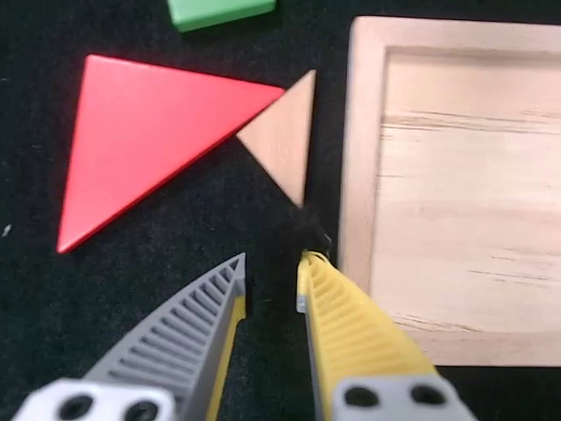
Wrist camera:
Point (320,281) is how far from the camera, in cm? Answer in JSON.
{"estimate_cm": 11.3}

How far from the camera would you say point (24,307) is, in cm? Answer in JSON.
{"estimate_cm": 14.3}

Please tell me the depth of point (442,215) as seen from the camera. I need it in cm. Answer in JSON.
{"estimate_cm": 14.5}

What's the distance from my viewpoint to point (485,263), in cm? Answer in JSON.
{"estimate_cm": 14.5}

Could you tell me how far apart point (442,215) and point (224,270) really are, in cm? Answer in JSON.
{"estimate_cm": 8.1}

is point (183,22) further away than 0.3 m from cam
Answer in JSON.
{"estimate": false}

